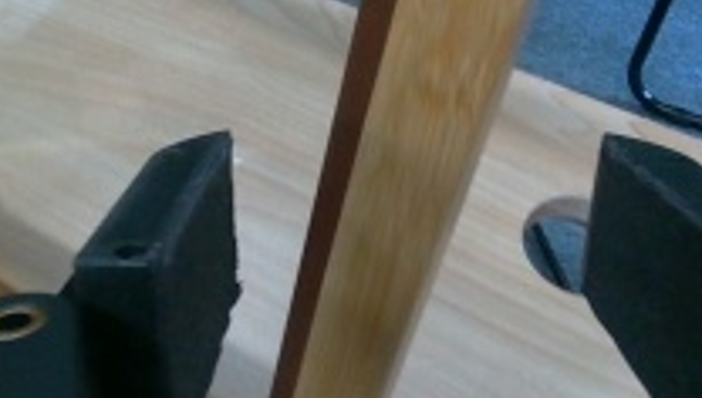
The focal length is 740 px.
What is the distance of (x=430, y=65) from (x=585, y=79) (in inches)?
45.86

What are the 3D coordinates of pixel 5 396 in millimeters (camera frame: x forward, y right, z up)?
(59, -28, -16)

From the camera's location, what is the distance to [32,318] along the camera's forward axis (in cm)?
6.9

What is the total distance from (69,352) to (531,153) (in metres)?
0.307

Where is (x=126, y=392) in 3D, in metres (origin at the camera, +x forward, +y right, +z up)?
(0.076, -0.023, -0.020)

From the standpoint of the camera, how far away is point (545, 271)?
32.0 centimetres

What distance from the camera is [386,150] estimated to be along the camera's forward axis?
0.119 meters

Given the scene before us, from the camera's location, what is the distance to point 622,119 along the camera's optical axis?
362 millimetres

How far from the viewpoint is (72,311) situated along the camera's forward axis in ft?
0.228

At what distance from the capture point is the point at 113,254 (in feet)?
0.240

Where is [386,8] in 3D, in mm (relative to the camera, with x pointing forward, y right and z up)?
(107, 5, 28)

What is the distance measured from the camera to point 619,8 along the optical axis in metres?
1.287

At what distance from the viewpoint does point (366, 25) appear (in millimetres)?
110

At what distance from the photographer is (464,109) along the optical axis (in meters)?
0.110
